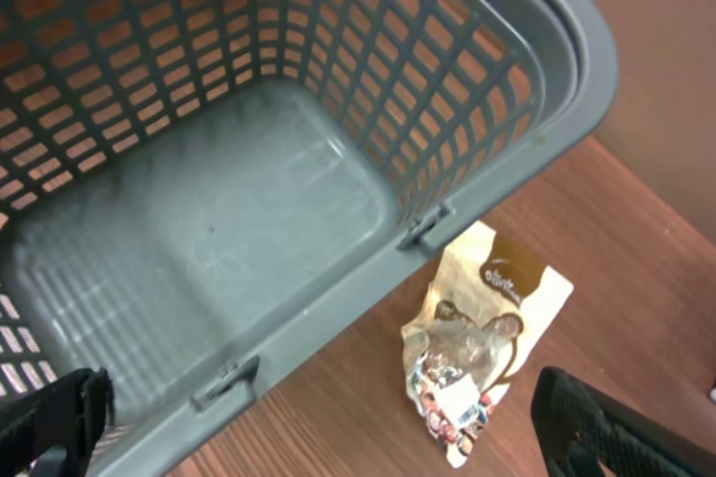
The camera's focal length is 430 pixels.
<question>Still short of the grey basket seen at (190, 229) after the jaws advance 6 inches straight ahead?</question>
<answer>Yes.</answer>
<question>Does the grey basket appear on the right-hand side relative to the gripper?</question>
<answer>No.</answer>
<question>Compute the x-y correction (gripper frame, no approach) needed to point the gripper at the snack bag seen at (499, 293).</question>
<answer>7.2 inches right / 6.6 inches down.</answer>
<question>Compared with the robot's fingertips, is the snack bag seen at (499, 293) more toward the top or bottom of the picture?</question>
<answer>Top.</answer>
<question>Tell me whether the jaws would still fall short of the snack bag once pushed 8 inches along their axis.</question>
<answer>Yes.</answer>
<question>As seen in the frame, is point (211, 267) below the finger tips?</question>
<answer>No.</answer>
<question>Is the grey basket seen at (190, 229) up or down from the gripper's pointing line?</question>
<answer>Down.</answer>
